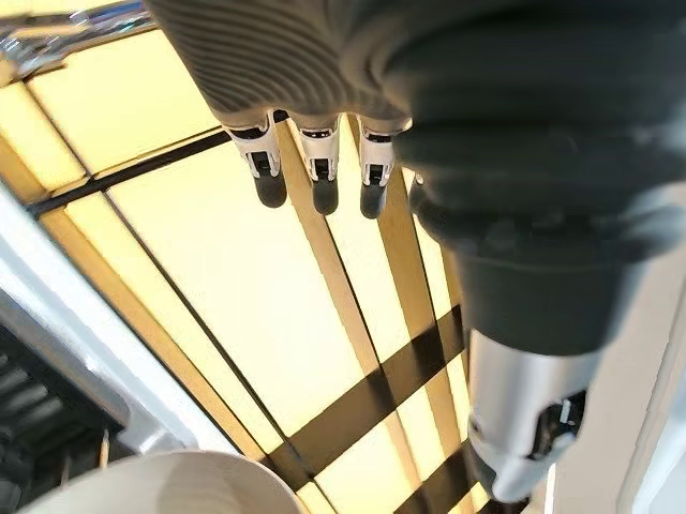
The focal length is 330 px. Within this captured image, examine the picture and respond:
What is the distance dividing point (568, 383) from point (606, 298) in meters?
0.023

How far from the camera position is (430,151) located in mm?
63

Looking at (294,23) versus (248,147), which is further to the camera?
(248,147)

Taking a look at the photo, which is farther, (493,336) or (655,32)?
(493,336)

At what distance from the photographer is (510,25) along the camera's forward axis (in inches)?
1.80

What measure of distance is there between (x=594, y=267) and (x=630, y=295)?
1.3cm

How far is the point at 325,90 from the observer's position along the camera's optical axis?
80 mm

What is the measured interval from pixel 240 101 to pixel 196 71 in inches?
0.46

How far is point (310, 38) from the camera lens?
65 mm

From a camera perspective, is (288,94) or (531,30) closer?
(531,30)

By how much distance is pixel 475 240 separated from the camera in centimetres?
6.5

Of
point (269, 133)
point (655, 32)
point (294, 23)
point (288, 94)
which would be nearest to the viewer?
point (655, 32)

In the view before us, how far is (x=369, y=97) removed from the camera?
0.084m

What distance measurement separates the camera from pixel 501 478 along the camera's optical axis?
9.2cm

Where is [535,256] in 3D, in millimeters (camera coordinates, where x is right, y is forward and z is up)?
(33, 60, 4)

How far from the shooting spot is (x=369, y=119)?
0.374ft

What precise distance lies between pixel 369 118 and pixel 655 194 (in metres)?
0.078

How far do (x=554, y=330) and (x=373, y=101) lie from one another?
69 mm

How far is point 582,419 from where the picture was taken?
8.3cm

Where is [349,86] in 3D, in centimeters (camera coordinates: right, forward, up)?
(0.0, 7.8, 4.4)

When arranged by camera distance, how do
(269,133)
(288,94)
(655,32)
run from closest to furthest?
(655,32) → (288,94) → (269,133)

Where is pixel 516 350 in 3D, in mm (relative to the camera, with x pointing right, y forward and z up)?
(36, 73, -16)
